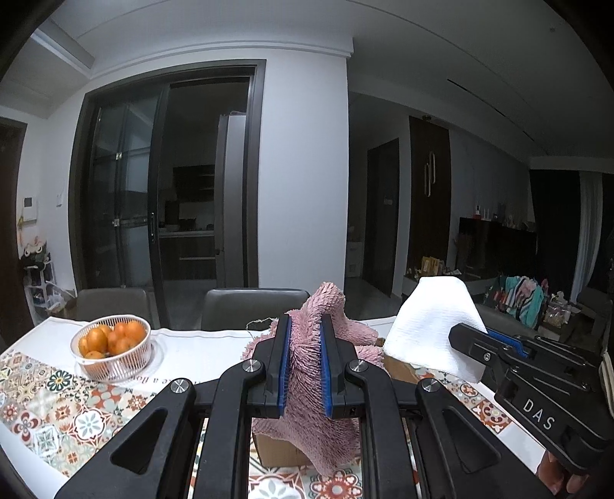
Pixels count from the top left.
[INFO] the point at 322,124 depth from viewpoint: 53.6 inches
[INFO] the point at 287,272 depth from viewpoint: 60.2 inches
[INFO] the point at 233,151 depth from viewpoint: 57.5 inches
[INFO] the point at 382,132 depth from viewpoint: 111.6 inches
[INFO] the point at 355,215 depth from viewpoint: 145.7 inches
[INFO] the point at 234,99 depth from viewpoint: 63.4 inches
